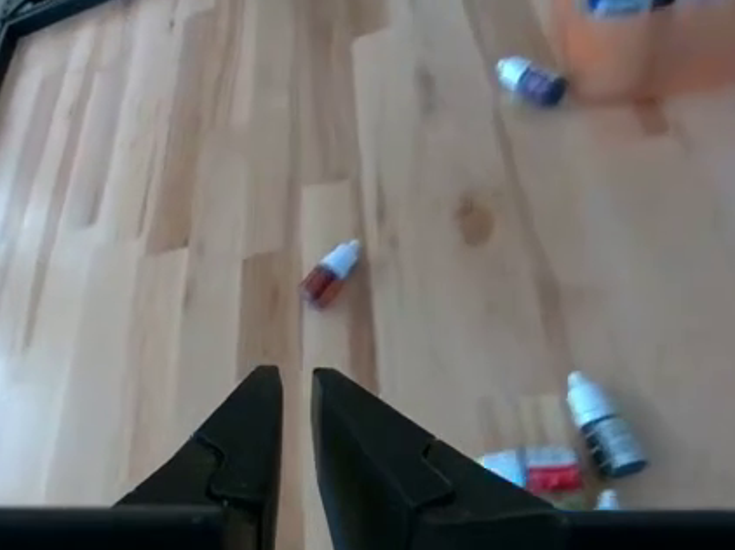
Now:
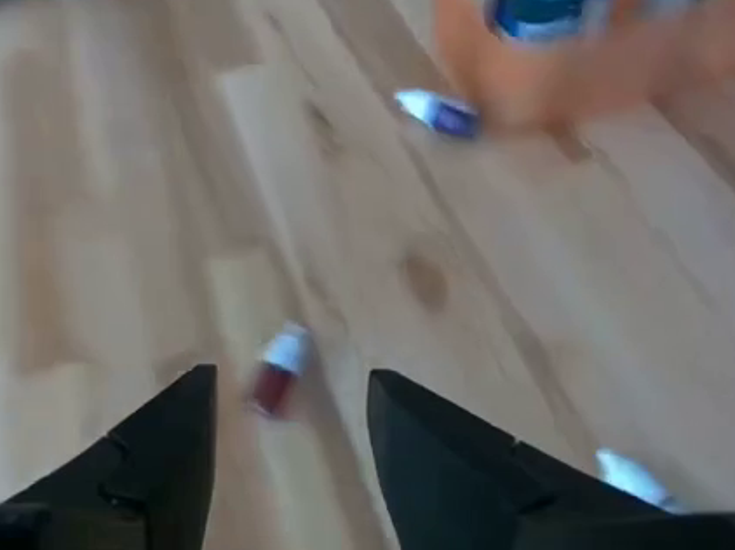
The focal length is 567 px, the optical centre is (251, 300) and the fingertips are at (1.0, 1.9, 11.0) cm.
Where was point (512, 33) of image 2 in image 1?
[594, 7]
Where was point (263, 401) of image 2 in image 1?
[313, 293]
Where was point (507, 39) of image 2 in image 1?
[591, 12]
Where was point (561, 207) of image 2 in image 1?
[620, 172]
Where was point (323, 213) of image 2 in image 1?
[404, 158]
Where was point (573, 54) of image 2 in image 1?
[662, 28]
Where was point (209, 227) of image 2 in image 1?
[312, 160]
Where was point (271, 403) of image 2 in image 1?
[317, 295]
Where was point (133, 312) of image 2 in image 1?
[238, 218]
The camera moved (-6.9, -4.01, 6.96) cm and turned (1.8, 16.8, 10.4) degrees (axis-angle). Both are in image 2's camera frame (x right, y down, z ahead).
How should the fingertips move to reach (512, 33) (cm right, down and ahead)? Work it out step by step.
In image 1: (594, 7)
Lens distortion: small
Corrected for the turn = (594, 7) rotated by (-1.8, -16.8, -10.4) degrees = (346, 22)
Disparity in x = 346 - 512 = -166 px
Pixels from centre = 346 - 251 = 95 px
Depth = (focal length · move right - pixels from centre · move ahead) / disparity = (567 · (-6.9) - 95 · 6.96) / (-166) = (-3912.3 - 661.2) / (-166) = -4573.5 / (-166) = 27.6 cm
Right of the camera ≈ 12.9 cm
Down from the camera ≈ -13.1 cm
Offset = (right, down, depth) - fingertips = (12.9, -13.1, 27.6) - (1.0, 1.9, 11.0) = (11.9, -15.0, 16.6) cm
Between the fingers? no
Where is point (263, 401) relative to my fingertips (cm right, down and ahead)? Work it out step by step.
In image 1: (313, 293)
Lens distortion: small
Corrected for the turn = (313, 293) rotated by (-1.8, -16.8, -10.4) degrees = (146, 315)
Disparity in x = 146 - 263 = -117 px
Pixels from centre = 146 - 251 = -105 px
Depth = (focal length · move right - pixels from centre · move ahead) / disparity = (567 · (-6.9) - (-105) · 6.96) / (-117) = (-3912.3 - (-730.8)) / (-117) = -3181.5 / (-117) = 27.2 cm
Right of the camera = (x - centre x) · depth / focal length = (263 - 251) · 27.2 / 567 = 0.6 cm
Down from the camera = (y - centre y) · depth / focal length = (401 - 300) · 27.2 / 567 = 4.8 cm
Offset = (right, down, depth) - fingertips = (0.6, 4.8, 27.2) - (1.0, 1.9, 11.0) = (-0.4, 2.9, 16.2) cm
Between the fingers? no
